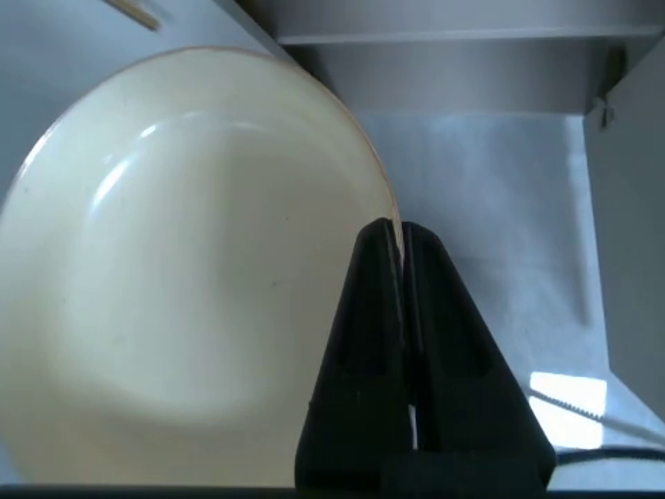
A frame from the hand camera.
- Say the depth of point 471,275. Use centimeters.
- 86.6 centimetres
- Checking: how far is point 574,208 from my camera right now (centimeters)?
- 80.2 centimetres
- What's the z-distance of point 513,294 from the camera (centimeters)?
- 84.6 centimetres
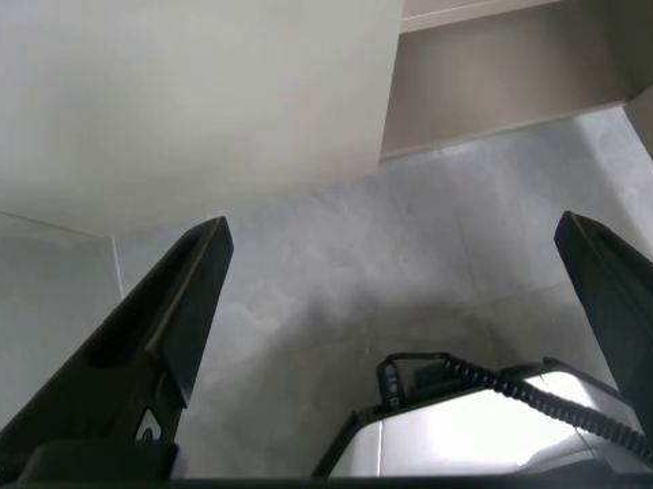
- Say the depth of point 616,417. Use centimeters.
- 45.3 centimetres
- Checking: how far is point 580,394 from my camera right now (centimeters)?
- 46.2 centimetres
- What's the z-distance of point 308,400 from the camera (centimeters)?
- 72.1 centimetres
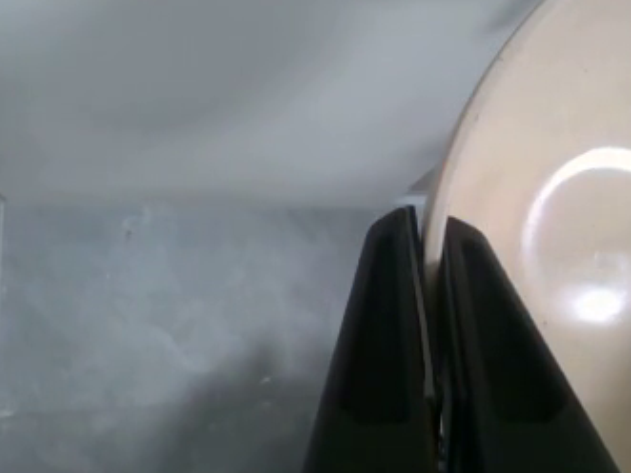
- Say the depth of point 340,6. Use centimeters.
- 32.8 centimetres
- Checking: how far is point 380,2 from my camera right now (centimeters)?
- 32.7 centimetres
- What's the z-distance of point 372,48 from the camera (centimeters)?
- 37.4 centimetres
